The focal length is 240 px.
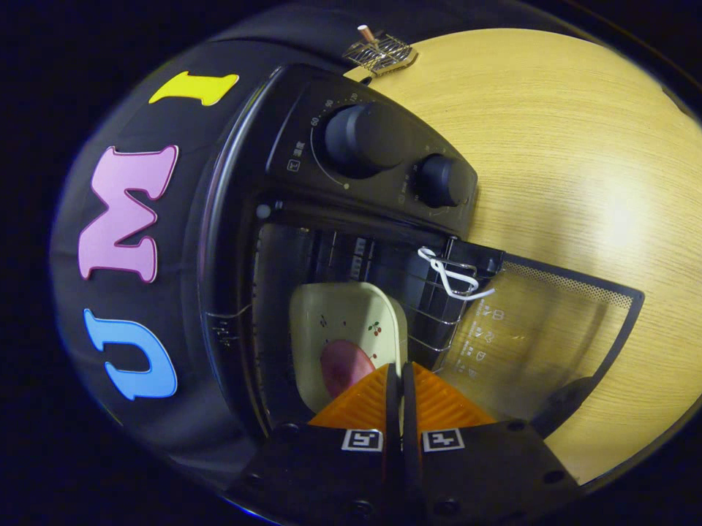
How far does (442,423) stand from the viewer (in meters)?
0.07

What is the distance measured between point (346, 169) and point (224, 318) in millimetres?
80

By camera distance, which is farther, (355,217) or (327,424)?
(355,217)

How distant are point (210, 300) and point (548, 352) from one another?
0.752 feet

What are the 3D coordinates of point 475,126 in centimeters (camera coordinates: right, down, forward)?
(11.9, -16.9, 18.6)

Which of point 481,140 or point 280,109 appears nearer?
point 280,109

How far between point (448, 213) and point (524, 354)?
152 millimetres

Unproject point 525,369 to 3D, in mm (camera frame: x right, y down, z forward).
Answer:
(146, 107, 147)

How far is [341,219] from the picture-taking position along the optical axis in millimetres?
103

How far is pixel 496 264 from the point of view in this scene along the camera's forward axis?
5.64 inches

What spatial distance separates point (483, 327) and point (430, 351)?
0.183 feet

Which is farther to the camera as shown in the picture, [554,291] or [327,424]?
[554,291]

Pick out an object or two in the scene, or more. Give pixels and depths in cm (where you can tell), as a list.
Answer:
- white cord (447, 273)
- small wire grid (379, 52)
- wire rack (437, 314)
- small cream plate (349, 321): 18.3 cm
- light wooden table (583, 161): 10.7 cm
- toaster oven (246, 220): 7.7 cm

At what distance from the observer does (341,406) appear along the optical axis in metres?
0.09

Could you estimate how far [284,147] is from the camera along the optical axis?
7.3 cm

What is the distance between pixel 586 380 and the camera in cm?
9.7

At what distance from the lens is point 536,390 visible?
0.438 feet

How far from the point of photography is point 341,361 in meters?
0.19
